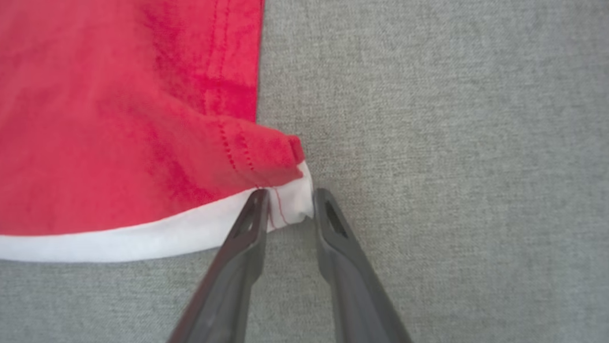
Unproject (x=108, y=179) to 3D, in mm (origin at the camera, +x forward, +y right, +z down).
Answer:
(101, -71, 3)

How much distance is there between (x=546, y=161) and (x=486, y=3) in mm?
60

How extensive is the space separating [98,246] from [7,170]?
0.156 feet

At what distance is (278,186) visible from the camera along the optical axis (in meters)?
0.10

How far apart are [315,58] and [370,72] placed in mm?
20

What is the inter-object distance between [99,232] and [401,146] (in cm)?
11.3

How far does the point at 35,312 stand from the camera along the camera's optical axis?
10.9 centimetres

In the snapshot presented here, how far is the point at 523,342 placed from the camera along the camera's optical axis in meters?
0.10

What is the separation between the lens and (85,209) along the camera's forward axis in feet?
0.33

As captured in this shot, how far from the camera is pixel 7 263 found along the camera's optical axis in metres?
0.11

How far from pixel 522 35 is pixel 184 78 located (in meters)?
0.12

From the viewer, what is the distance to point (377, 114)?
0.10m

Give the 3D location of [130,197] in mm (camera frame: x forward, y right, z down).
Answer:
(100, -62, 9)

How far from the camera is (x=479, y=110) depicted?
97 millimetres

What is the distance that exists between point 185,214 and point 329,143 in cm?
5.6

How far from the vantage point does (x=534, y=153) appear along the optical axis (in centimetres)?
9.5

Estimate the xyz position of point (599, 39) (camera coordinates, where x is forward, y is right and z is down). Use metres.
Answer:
(0.096, 0.105, -0.047)

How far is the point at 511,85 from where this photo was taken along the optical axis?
9.7 centimetres
